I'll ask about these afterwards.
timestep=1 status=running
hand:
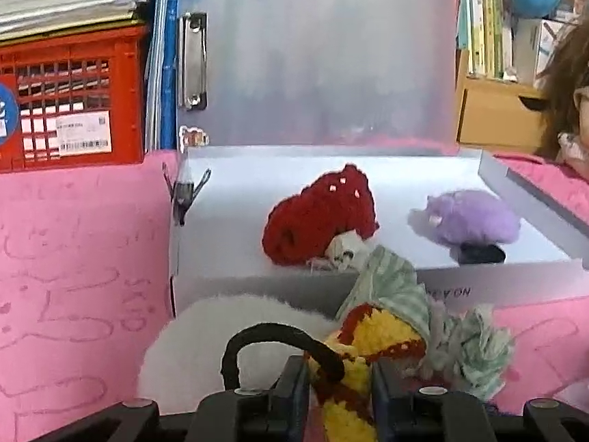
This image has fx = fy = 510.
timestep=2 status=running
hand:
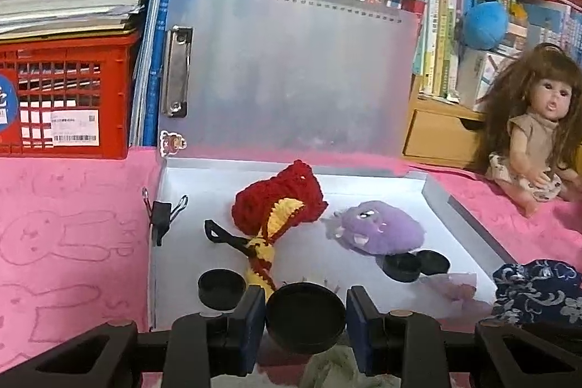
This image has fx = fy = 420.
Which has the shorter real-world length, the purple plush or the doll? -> purple plush
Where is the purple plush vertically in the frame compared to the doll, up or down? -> down
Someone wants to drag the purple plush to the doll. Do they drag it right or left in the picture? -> right
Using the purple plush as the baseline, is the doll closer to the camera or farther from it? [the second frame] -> farther
